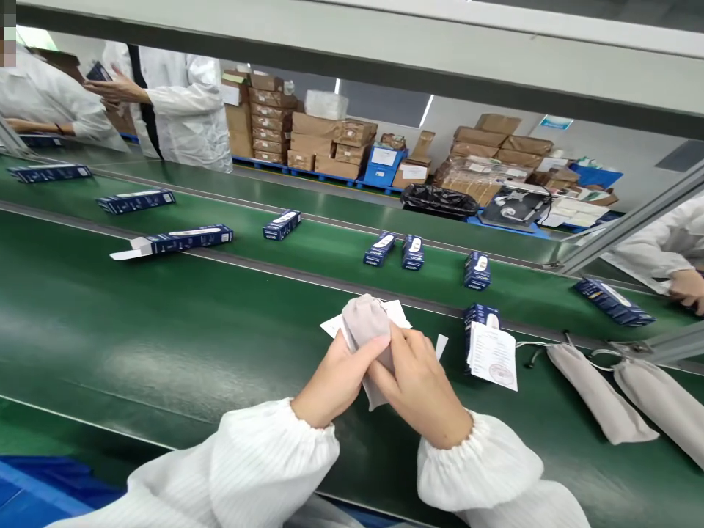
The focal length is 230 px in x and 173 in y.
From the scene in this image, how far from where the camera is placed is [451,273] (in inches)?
25.76

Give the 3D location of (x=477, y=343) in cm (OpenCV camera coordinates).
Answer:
(21.1, 17.6, 38.4)

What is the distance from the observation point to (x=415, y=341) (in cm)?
26.6

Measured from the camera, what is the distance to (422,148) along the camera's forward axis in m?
3.462

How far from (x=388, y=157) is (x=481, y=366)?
11.170 feet

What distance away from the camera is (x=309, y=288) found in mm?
492

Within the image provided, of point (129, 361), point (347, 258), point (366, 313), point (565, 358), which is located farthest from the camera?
point (347, 258)

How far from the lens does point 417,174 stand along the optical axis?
3155 millimetres

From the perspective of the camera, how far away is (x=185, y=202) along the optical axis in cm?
79.0

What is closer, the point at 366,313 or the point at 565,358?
the point at 366,313

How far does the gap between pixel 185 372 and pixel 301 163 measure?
3623 mm

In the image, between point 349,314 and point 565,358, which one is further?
point 565,358

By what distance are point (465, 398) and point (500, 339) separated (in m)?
0.143

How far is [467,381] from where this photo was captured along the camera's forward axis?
405 millimetres

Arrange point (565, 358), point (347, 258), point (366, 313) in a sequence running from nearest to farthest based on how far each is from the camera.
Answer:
point (366, 313)
point (565, 358)
point (347, 258)

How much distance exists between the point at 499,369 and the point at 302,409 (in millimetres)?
303

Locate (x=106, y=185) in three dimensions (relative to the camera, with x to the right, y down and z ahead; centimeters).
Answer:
(-88.3, -37.6, 84.2)

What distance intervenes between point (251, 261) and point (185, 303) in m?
0.172

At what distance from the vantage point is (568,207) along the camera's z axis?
10.968 feet

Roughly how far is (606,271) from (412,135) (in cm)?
363.5

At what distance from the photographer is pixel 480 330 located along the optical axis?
0.405 metres

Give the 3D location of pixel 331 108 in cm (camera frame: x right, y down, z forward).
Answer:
(-24.1, -244.4, 276.0)
